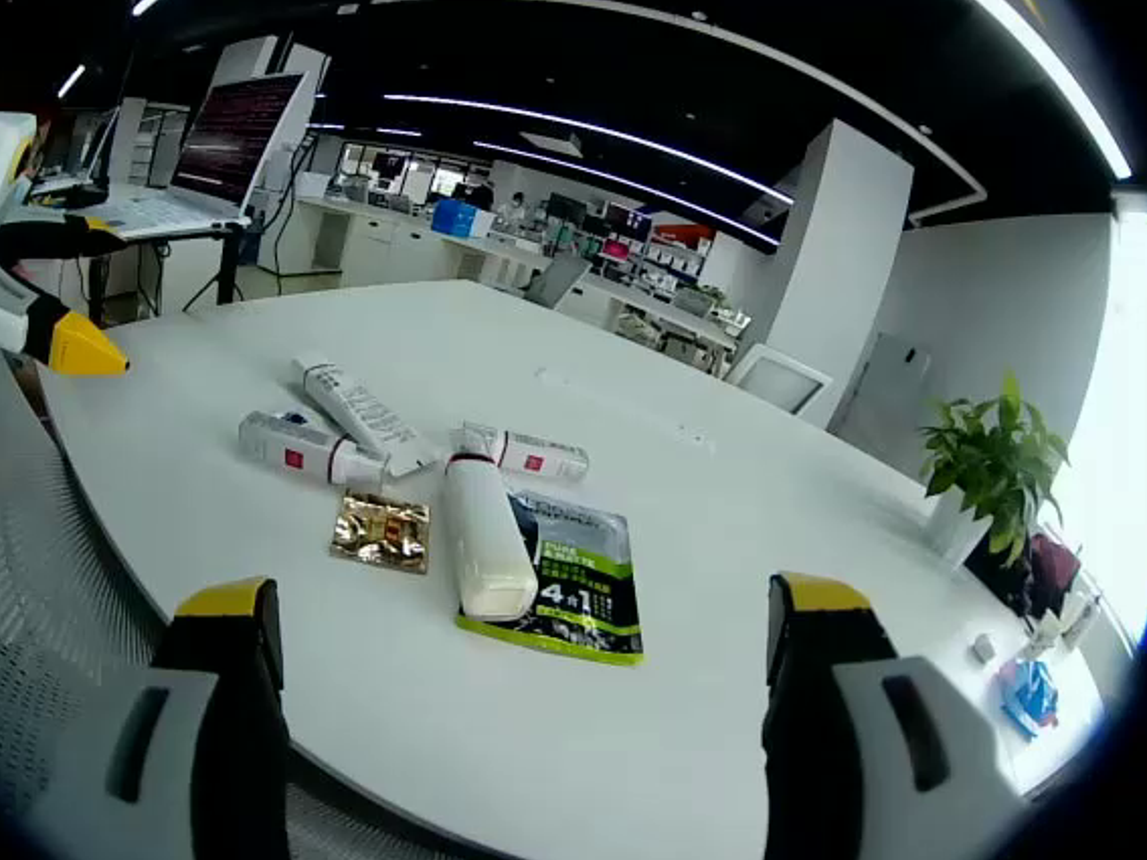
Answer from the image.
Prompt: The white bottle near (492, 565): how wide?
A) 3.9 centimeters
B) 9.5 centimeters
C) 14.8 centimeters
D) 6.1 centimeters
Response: A

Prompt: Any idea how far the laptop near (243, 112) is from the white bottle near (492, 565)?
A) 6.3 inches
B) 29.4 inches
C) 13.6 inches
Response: B

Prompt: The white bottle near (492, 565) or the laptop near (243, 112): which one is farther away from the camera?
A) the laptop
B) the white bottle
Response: A

